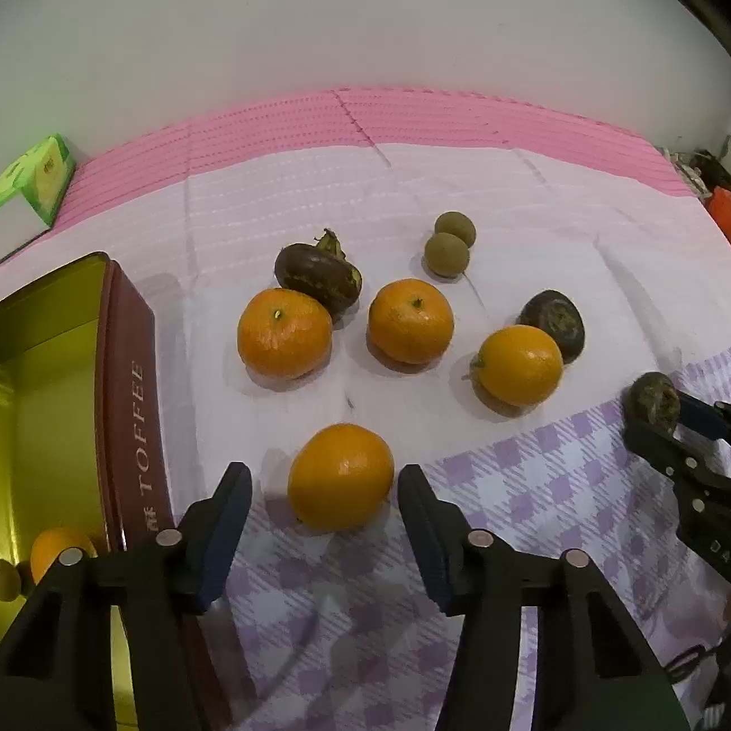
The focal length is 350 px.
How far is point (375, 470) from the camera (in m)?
0.11
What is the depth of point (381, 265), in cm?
18.3
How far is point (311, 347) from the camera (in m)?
0.14
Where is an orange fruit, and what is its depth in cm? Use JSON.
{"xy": [342, 475], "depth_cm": 11.1}
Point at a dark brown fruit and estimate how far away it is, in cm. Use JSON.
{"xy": [547, 310], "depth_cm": 14.6}
